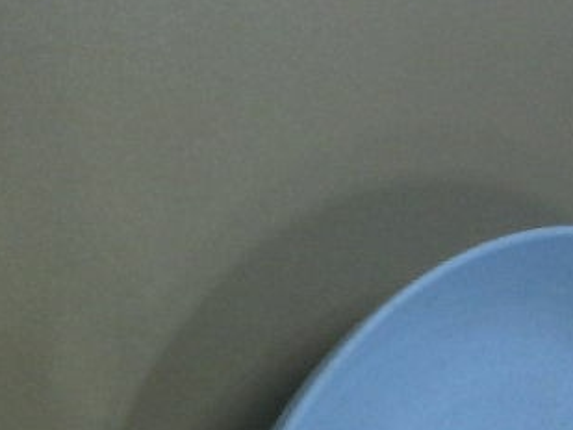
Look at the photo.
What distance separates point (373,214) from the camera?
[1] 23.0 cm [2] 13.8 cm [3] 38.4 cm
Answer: 1
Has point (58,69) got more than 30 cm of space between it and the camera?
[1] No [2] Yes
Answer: 1
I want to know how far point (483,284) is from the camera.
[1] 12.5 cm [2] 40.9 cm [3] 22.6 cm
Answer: 3
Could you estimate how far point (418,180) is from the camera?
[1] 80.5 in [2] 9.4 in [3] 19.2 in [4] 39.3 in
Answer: 2
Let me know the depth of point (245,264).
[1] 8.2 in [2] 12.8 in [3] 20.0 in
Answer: 1
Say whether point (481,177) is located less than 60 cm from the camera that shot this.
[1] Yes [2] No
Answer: 1
